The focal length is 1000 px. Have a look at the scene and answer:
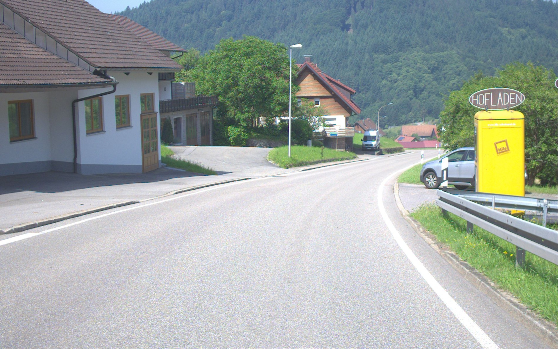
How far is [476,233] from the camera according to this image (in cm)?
1532

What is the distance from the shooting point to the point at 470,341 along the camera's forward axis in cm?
818

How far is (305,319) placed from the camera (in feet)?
30.0

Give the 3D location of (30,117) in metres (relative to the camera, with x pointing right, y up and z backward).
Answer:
(-9.21, 2.00, -37.25)

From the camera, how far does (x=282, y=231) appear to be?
18634 mm

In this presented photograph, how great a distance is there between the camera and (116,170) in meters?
43.1

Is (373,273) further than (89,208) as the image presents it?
No

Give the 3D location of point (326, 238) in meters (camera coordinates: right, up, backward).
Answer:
(0.86, -1.16, -17.35)

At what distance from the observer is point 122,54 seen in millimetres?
43072

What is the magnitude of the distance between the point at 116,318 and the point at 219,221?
11956 millimetres

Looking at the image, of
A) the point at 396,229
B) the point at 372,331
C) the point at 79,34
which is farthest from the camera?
the point at 79,34

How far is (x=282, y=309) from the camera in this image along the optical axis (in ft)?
31.8

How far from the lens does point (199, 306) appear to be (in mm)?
9849

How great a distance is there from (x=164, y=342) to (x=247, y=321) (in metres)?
1.20

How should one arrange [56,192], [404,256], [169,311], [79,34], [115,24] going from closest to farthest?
[169,311]
[404,256]
[56,192]
[79,34]
[115,24]

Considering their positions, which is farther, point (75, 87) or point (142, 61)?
point (142, 61)

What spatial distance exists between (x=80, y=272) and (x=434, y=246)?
6.24 m

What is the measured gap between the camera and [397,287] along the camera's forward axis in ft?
37.1

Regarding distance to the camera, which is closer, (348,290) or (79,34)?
(348,290)

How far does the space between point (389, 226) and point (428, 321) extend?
36.0 ft

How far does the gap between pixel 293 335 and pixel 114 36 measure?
3938cm

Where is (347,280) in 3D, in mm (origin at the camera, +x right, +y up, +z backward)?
(844, -1301, -11889)

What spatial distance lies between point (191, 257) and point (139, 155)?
32.9 metres
